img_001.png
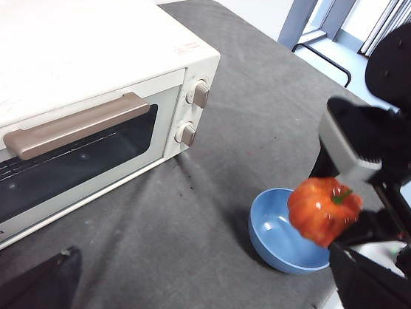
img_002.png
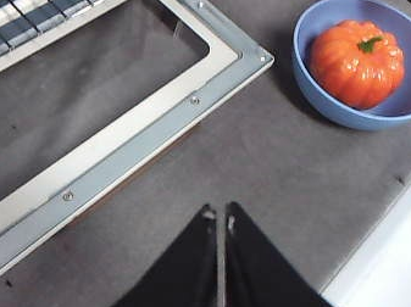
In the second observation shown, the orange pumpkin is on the right.
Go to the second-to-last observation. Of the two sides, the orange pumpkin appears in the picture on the right.
